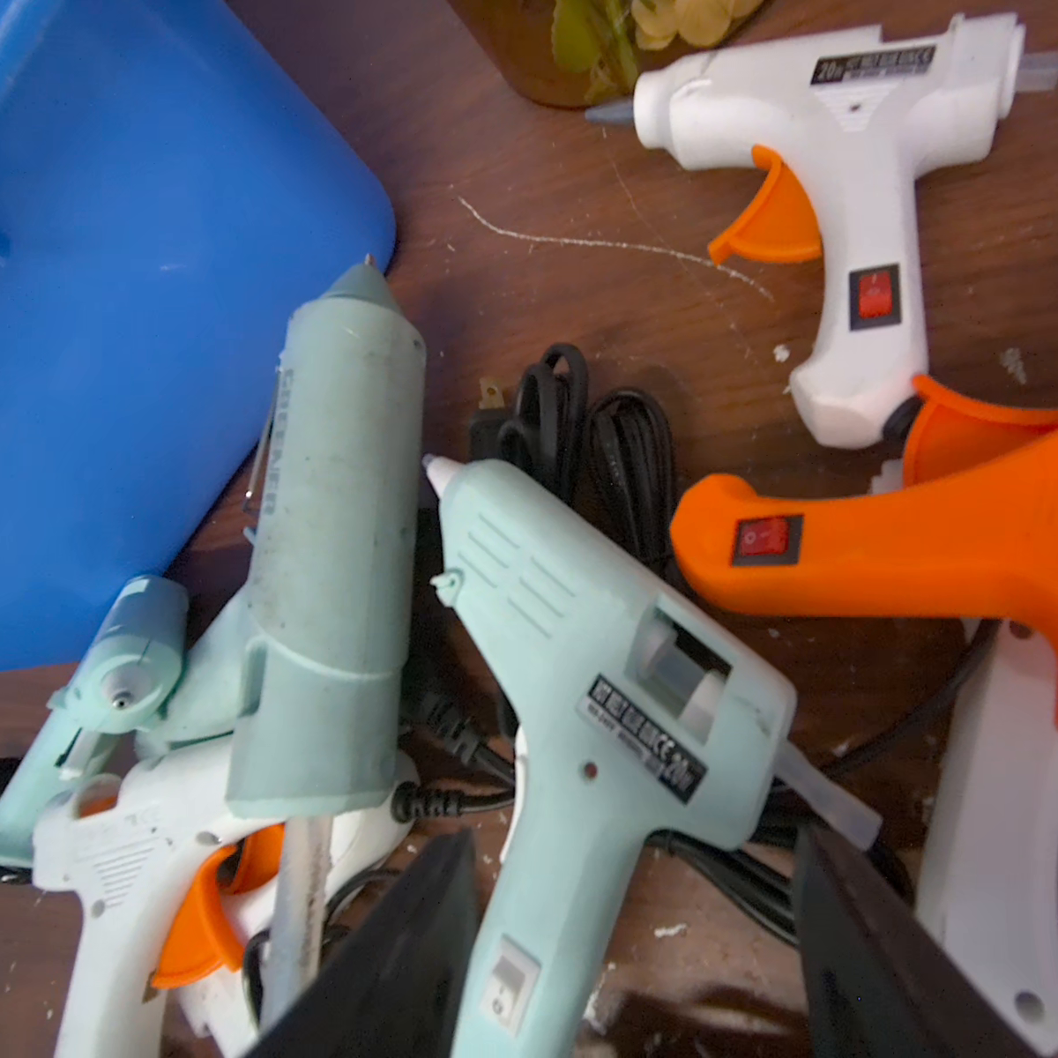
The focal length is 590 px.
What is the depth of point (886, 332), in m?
0.134
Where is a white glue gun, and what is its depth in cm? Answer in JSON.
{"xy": [849, 112], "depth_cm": 15.3}
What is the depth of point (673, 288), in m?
0.195
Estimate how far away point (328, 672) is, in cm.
15.3
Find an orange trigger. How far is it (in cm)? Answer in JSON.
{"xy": [772, 233], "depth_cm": 16.8}
